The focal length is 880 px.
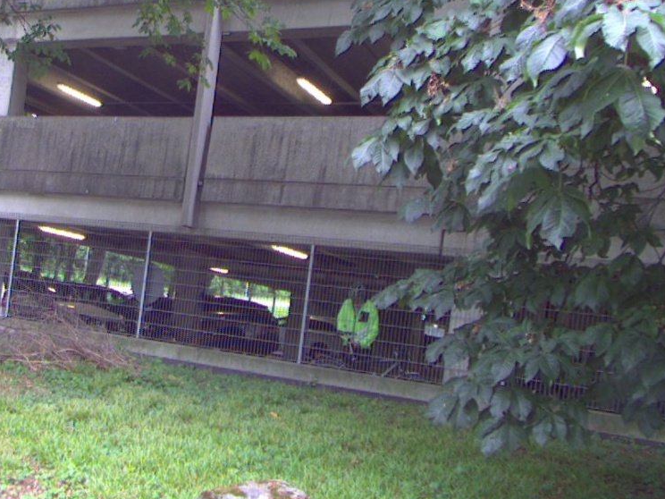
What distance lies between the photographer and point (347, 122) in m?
12.0

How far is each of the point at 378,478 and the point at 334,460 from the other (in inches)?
18.3

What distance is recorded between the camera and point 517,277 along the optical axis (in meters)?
6.17

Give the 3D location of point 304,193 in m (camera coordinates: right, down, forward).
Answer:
(-0.41, -0.71, 11.94)

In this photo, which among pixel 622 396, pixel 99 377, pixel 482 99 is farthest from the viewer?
pixel 99 377

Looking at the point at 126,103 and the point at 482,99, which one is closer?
the point at 482,99

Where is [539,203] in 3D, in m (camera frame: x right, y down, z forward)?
(0.79, -0.17, 3.81)

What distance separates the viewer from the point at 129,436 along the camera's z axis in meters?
6.20

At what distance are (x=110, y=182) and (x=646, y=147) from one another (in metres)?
10.8

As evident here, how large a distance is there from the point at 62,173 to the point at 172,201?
6.65 feet

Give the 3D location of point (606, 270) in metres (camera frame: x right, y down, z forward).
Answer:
(1.42, 0.12, 5.22)

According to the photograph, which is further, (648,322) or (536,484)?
(536,484)

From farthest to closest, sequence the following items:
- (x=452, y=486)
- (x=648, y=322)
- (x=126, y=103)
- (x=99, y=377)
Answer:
1. (x=126, y=103)
2. (x=99, y=377)
3. (x=452, y=486)
4. (x=648, y=322)

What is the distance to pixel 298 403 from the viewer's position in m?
9.03

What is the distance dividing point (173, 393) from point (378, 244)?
4.26 meters

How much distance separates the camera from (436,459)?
6.96 meters

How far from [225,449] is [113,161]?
771 cm

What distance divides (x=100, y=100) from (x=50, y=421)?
14.8m

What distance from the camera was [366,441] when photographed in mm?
7360

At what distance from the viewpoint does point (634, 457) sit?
9.04 meters

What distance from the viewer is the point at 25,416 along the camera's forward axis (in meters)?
6.48

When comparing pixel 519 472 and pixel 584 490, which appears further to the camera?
pixel 519 472

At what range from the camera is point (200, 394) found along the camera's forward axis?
8.40m
